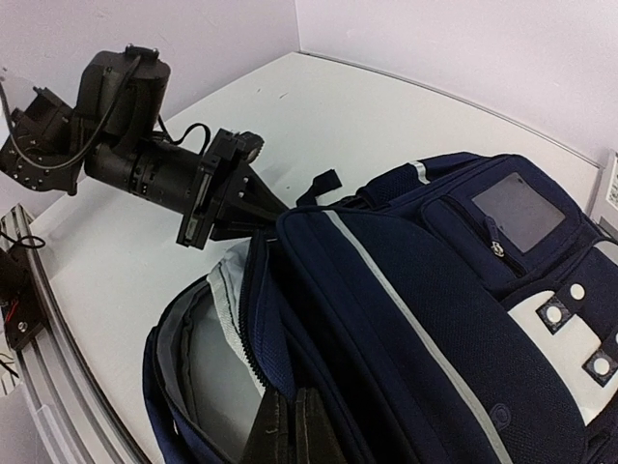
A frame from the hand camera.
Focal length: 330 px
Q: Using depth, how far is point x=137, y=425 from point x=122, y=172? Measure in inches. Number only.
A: 9.4
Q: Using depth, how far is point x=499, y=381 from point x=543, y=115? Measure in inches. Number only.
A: 20.9
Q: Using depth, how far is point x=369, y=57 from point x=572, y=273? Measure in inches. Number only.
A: 24.1
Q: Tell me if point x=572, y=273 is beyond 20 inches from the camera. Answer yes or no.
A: no
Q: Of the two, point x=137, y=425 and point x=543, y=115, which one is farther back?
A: point x=543, y=115
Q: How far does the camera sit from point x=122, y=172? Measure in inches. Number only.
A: 10.2
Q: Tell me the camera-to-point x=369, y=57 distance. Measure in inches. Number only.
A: 26.5
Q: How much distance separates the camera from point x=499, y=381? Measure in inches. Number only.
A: 7.2
